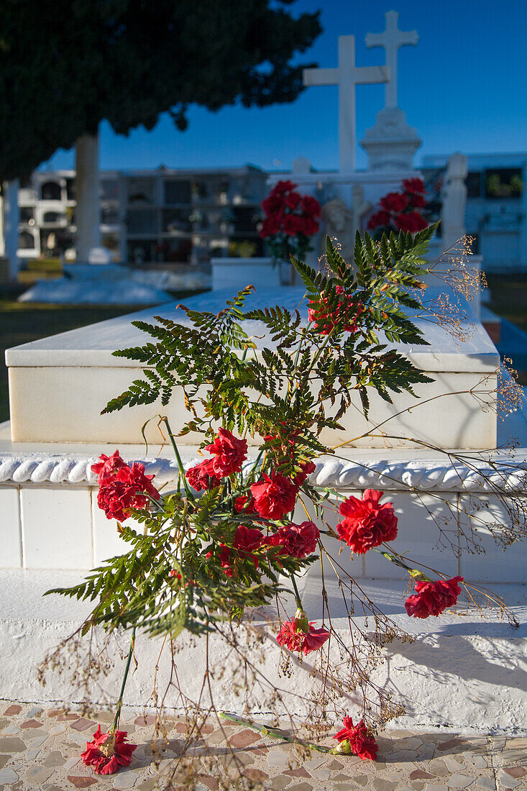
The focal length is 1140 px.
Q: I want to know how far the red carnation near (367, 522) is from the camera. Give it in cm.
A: 160.1 cm
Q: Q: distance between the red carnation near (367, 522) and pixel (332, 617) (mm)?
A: 218 mm
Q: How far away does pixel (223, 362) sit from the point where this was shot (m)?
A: 1.716 m
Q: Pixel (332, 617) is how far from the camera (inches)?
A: 68.6 in
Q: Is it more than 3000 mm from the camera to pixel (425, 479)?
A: nope
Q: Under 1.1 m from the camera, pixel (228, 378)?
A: nope
